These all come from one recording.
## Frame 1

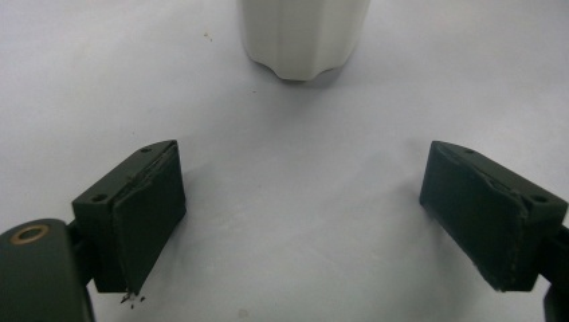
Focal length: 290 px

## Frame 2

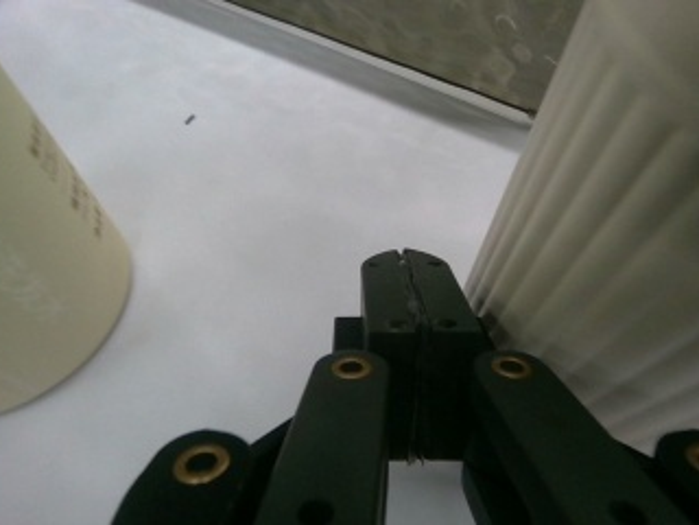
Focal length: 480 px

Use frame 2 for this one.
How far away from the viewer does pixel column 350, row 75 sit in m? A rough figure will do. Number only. 0.21
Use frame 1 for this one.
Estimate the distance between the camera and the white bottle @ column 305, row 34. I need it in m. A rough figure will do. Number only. 0.10
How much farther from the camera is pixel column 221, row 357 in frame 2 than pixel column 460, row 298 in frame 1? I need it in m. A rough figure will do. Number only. 0.06
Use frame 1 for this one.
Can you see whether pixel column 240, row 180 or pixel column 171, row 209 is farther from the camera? pixel column 240, row 180
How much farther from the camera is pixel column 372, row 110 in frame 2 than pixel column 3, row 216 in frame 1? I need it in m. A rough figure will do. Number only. 0.10
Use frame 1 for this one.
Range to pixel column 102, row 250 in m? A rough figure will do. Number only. 0.06
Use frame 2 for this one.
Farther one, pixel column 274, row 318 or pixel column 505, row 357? pixel column 274, row 318
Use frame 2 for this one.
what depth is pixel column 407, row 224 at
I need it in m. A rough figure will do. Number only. 0.17
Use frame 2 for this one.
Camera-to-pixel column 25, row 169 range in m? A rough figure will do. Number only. 0.11
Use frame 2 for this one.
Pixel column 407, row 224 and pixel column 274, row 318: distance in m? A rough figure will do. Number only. 0.06
